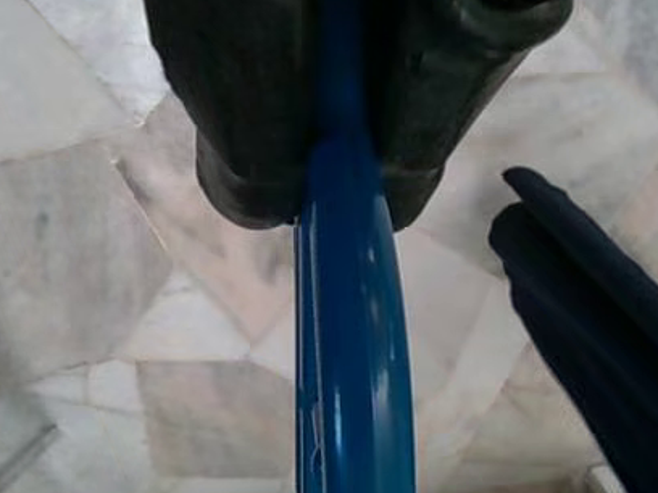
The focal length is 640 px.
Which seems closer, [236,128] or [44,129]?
[236,128]

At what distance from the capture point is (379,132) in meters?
0.07

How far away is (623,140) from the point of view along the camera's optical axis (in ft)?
2.81

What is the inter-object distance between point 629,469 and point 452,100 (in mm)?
610

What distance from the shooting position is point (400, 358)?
0.06 m

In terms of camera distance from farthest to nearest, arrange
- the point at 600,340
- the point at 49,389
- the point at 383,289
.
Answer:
the point at 49,389
the point at 600,340
the point at 383,289

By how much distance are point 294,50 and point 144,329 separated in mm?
829

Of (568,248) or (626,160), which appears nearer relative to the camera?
(568,248)

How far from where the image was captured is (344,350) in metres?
0.06

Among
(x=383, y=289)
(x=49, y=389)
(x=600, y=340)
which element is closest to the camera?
(x=383, y=289)

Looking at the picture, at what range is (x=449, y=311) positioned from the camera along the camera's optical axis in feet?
3.06

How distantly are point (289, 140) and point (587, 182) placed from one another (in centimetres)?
88.2

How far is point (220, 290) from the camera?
2.746ft

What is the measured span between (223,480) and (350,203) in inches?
40.33

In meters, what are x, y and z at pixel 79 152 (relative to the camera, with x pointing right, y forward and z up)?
(-0.280, 0.712, 0.106)

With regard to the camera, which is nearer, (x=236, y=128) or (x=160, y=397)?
(x=236, y=128)

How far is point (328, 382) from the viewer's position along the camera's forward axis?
63 millimetres

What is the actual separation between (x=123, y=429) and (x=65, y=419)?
8.2 centimetres

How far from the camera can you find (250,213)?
8.3 centimetres

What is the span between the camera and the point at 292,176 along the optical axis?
75mm

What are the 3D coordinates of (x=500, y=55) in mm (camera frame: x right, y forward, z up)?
(16, 62, 18)

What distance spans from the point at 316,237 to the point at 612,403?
0.60 metres

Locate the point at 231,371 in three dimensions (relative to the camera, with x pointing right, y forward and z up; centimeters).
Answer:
(-13.8, 90.3, -17.6)
